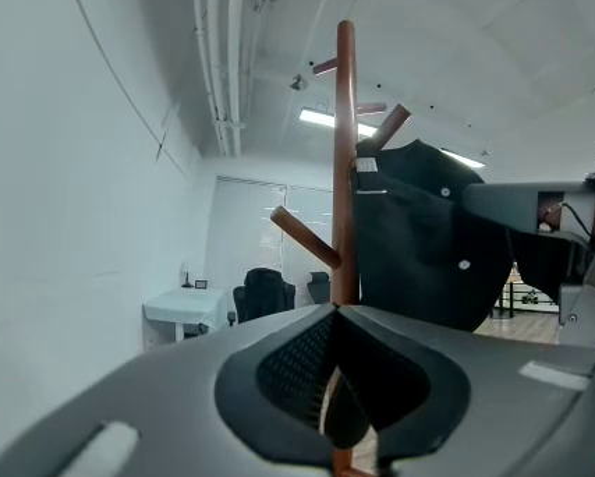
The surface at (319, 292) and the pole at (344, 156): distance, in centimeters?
286.6 cm
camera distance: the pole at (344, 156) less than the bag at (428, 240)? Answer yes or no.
no
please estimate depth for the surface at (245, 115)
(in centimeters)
267.7 cm
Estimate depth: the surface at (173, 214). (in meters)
2.217 m
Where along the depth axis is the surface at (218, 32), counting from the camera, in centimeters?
101.2 cm
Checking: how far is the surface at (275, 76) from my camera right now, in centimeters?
224.0 cm
